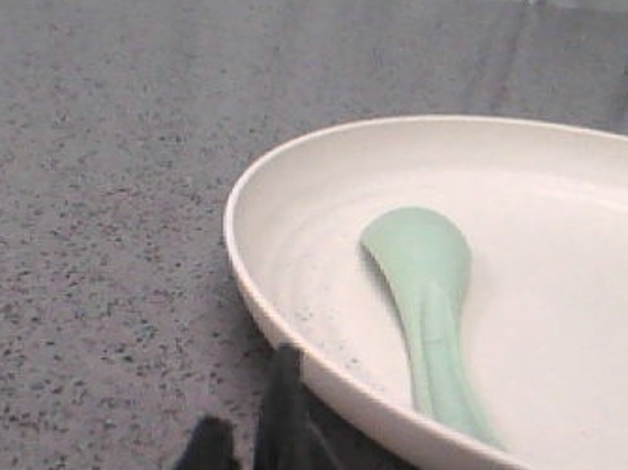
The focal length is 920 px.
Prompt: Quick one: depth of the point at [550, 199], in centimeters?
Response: About 36 centimeters

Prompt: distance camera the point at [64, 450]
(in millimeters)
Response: About 212 millimeters

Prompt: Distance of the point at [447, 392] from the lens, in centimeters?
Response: About 24 centimeters

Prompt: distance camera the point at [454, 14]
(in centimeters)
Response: About 71 centimeters

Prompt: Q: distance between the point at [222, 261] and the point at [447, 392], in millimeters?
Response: About 97 millimeters

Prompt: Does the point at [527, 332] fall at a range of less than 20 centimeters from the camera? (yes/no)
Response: No

